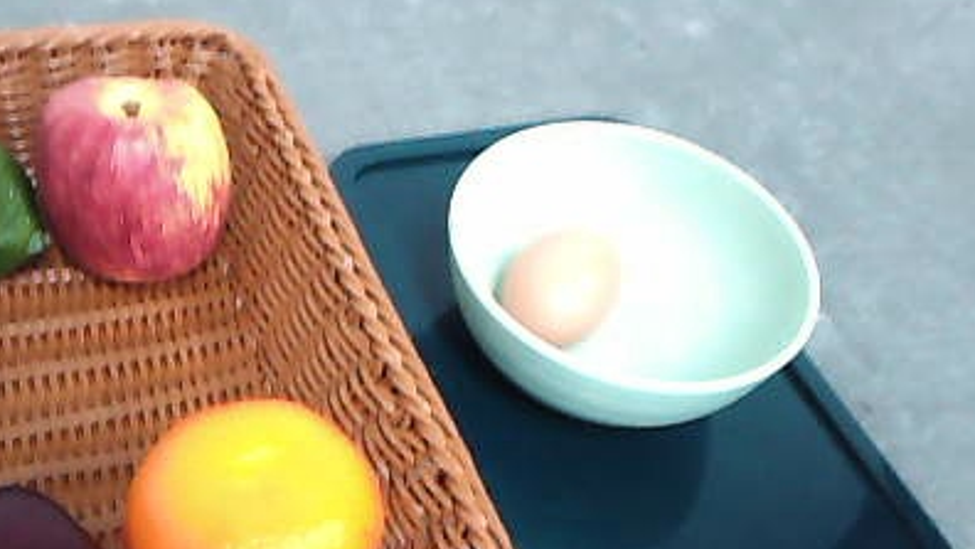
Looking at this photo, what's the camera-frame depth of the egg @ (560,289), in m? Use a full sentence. The z-distance from the camera to the egg @ (560,289) is 0.446 m.
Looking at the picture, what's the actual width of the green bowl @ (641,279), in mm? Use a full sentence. The real-world width of the green bowl @ (641,279) is close to 138 mm.
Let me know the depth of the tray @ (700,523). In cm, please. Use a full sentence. The tray @ (700,523) lies at roughly 41.0 cm from the camera.
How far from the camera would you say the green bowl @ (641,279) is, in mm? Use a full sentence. Relative to the camera, the green bowl @ (641,279) sits at a depth of 467 mm.
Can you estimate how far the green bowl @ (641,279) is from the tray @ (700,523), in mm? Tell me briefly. Straight-line distance, the tray @ (700,523) to the green bowl @ (641,279): 109 mm.
